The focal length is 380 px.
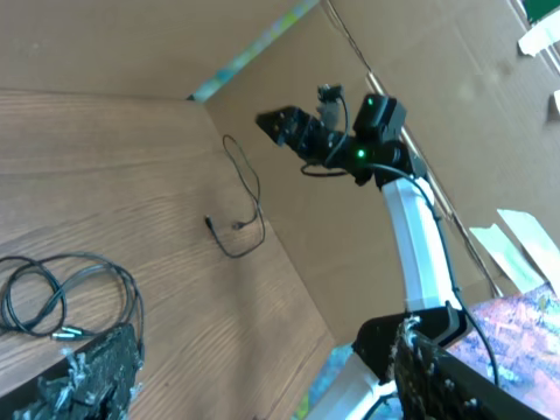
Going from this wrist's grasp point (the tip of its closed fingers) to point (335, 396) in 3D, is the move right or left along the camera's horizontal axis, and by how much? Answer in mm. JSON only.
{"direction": "right", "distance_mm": 74}

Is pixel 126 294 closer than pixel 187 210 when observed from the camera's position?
Yes

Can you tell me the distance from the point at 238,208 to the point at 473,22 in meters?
0.675

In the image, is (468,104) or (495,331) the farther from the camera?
(495,331)

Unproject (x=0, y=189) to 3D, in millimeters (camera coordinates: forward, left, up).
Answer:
(555, 419, 31)

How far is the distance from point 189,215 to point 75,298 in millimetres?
327

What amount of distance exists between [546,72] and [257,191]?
71.5cm

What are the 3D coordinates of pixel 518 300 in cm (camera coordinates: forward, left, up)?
(87.1, -54.5, -20.7)

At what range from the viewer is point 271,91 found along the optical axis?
3.326 feet

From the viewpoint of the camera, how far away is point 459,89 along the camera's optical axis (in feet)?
2.699

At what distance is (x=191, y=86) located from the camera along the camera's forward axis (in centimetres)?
100.4

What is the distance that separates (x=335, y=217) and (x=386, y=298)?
24.7 centimetres

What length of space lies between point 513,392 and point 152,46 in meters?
1.134

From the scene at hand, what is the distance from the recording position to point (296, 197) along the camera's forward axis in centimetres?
104.0

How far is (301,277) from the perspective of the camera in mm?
1088

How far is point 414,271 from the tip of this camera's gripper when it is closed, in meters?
0.421

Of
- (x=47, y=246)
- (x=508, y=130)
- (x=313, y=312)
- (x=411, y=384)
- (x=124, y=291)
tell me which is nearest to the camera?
(x=411, y=384)

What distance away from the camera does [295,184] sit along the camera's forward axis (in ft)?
3.392

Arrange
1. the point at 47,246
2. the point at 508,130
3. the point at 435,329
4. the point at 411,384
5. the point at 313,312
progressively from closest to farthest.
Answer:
the point at 411,384, the point at 435,329, the point at 47,246, the point at 508,130, the point at 313,312

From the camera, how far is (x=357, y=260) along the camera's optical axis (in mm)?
1004

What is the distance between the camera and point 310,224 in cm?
103.9

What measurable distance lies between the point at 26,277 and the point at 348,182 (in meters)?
0.713

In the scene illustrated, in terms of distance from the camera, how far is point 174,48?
0.798m

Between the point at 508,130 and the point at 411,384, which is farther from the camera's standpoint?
the point at 508,130

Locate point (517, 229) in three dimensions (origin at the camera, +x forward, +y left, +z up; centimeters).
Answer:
(82.9, -51.6, -4.2)

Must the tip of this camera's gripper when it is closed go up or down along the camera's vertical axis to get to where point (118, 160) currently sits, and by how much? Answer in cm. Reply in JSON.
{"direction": "up", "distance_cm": 13.5}

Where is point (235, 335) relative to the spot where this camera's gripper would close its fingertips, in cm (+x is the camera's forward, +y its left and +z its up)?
(69.4, 9.1, -22.8)
